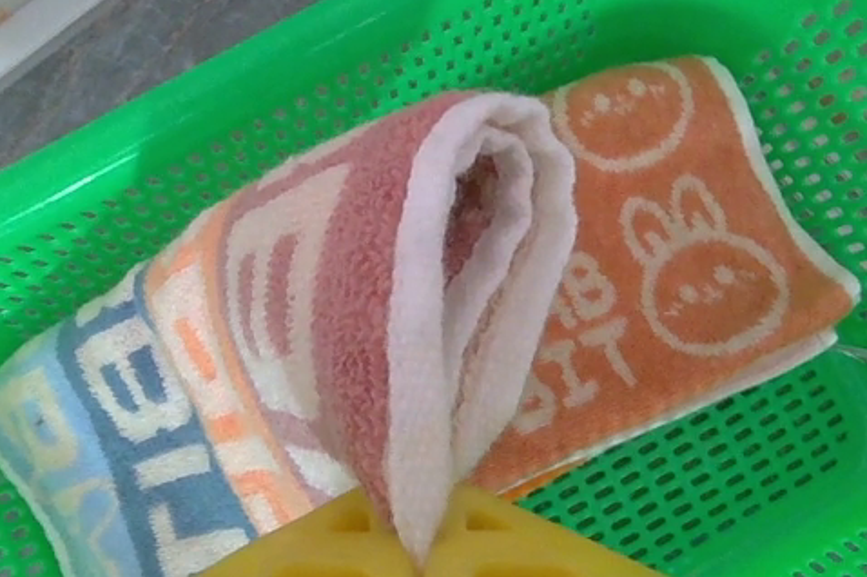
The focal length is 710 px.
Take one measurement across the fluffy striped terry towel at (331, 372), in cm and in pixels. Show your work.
True size ≈ 27.6 cm
Opposite edges: (42, 522), (759, 151)
Apparent size = √((759 − 42)² + (522 − 151)²) = 807 px
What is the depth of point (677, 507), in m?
0.272
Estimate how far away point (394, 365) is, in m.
0.081
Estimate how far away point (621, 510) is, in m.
0.270
